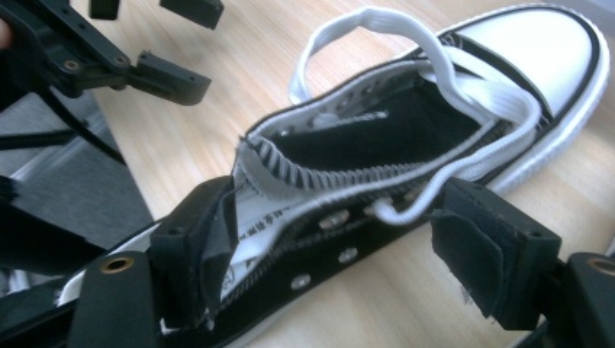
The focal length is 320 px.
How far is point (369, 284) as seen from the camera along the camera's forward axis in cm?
16.7

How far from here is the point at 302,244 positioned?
0.488ft

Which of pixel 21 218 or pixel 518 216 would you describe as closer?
pixel 518 216

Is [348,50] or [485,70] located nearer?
[485,70]

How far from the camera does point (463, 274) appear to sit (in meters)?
0.083

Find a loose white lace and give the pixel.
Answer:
(435,55)

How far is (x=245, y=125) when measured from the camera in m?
0.221

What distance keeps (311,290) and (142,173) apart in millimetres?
144

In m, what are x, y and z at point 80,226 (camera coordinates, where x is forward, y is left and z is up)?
(1.020, 0.738, -0.174)

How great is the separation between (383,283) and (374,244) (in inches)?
0.83

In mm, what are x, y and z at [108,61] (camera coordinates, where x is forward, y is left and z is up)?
(160, 102, 57)

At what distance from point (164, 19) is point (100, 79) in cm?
15.0

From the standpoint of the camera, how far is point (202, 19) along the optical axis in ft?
0.761

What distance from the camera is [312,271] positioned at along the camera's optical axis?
16.2 centimetres

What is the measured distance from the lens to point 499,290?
7.0cm

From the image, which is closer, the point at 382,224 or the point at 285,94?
the point at 382,224

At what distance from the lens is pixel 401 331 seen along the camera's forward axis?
6.16 inches

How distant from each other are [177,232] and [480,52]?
0.517 ft
